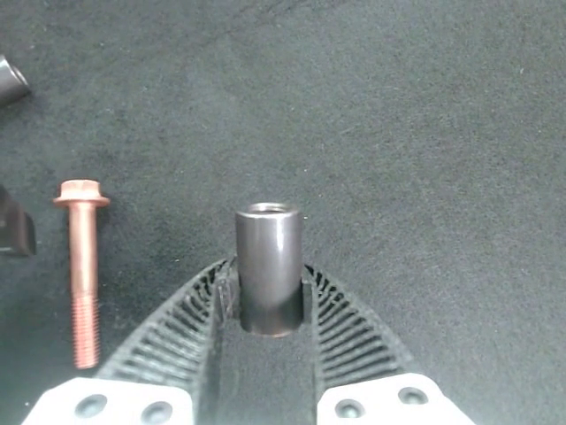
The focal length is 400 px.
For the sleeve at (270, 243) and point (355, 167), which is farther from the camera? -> point (355, 167)
